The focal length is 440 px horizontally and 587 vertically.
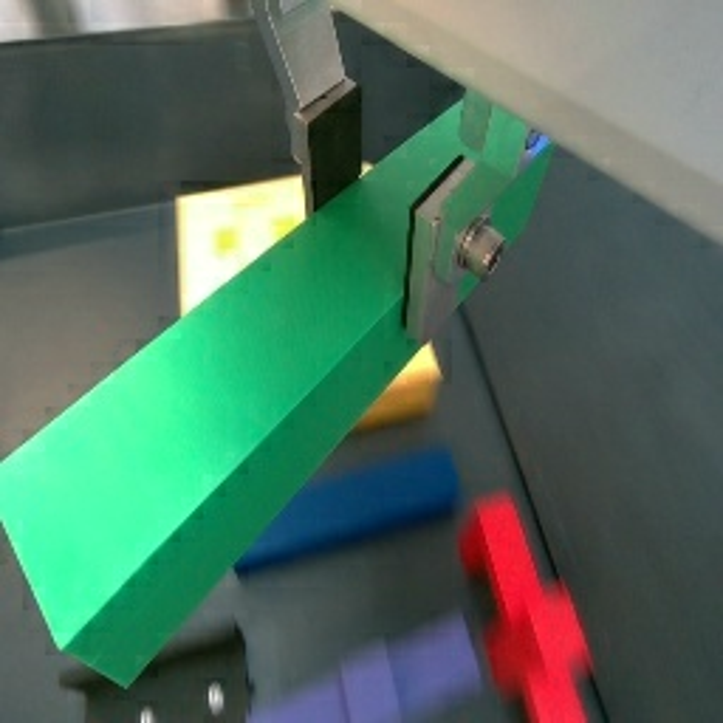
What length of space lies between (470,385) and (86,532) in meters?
0.419

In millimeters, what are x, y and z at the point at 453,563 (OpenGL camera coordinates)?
(89, -136, -393)

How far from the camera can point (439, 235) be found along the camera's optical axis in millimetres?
121

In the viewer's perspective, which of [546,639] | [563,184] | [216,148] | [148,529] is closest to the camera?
[148,529]

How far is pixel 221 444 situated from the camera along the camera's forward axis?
0.109 m

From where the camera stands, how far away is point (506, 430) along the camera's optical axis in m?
0.451

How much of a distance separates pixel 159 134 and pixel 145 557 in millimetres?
507

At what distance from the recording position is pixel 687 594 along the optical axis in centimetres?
31.9

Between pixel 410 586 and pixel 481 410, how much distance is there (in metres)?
0.157

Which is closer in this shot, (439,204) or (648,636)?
(439,204)

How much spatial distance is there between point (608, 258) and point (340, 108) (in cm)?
34.6

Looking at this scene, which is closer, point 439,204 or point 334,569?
point 439,204

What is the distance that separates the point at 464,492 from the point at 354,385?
31.5 centimetres

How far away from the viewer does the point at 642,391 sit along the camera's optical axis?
362mm

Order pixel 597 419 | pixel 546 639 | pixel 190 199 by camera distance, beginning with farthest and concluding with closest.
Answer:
1. pixel 190 199
2. pixel 597 419
3. pixel 546 639

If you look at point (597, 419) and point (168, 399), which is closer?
point (168, 399)

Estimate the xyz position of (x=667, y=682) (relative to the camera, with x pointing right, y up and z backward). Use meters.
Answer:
(0.232, -0.178, -0.323)

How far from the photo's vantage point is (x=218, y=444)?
0.357 feet

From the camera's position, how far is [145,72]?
46.6 centimetres

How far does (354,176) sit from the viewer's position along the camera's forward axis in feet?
0.563

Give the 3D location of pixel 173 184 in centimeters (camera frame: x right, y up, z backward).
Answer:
(-22.6, 16.6, -55.2)

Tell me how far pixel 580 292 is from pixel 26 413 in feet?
1.787

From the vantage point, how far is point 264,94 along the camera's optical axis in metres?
0.509
